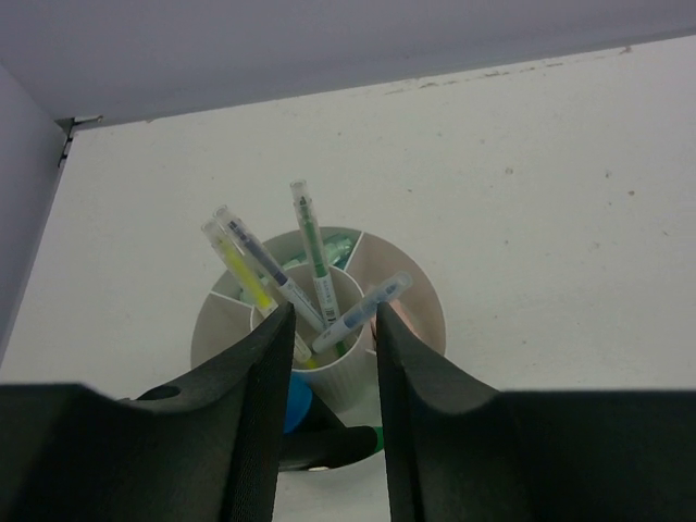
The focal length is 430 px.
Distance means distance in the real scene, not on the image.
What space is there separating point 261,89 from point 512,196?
1.073 feet

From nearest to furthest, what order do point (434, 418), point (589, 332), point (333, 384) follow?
point (434, 418) < point (333, 384) < point (589, 332)

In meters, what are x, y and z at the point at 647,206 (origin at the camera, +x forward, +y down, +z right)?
(0.373, -0.052, 0.260)

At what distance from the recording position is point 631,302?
328 mm

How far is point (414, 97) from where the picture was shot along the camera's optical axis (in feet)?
1.559

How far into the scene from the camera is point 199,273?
0.379m

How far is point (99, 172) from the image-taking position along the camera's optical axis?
1.508 feet

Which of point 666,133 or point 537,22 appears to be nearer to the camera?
point 666,133

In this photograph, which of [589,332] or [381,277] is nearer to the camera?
[381,277]

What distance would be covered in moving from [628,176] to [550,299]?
15.7cm

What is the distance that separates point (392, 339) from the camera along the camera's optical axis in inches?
4.27

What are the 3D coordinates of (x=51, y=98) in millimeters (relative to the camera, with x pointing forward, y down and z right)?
(501, -198, -362)

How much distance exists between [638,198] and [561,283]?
0.120 meters

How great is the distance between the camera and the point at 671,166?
0.392 m

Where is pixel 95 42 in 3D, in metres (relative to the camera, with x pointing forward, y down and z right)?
(0.453, -0.239, -0.281)

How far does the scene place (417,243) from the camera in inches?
14.76

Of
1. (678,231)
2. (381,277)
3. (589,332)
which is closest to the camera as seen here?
(381,277)

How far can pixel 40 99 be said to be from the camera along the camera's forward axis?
0.500 metres

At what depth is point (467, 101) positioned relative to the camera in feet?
1.522

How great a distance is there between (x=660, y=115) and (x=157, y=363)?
0.532 m

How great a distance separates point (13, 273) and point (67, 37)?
0.833 feet

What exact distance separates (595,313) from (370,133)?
27.7 cm

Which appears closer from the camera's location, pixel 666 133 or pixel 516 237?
pixel 516 237
